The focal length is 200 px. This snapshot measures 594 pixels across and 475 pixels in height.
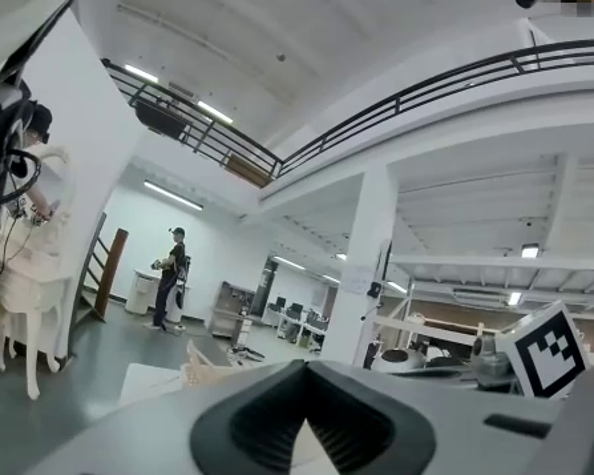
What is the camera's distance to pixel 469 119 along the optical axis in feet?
3.605

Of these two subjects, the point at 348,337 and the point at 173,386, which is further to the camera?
the point at 348,337

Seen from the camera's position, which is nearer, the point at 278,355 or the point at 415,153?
the point at 415,153

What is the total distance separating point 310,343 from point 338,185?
497.7 centimetres

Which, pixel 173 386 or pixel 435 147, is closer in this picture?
pixel 173 386

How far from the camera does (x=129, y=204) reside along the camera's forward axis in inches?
129.79

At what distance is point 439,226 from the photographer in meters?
2.536

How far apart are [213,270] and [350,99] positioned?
4530 millimetres

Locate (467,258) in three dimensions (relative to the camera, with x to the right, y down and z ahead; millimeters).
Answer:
(983, 95, 941)

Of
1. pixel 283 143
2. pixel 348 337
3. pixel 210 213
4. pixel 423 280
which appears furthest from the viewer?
pixel 283 143

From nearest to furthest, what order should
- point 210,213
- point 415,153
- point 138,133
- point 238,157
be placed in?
point 415,153
point 138,133
point 238,157
point 210,213

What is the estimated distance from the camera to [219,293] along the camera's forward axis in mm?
4200

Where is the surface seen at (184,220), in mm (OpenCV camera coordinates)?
(-2360, -406, 3950)

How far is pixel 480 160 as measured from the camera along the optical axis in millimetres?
1165

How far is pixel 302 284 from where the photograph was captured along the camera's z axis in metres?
5.944

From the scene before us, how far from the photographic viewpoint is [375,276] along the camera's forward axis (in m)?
1.288

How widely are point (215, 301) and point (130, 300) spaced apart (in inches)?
68.63

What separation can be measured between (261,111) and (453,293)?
737.7cm

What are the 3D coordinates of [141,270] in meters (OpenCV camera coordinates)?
(-3.053, 0.565, 3.361)

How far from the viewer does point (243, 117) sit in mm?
5972

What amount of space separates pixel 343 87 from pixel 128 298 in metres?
5.639

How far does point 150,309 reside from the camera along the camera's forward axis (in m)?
3.283

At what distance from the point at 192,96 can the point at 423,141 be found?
641.8 centimetres
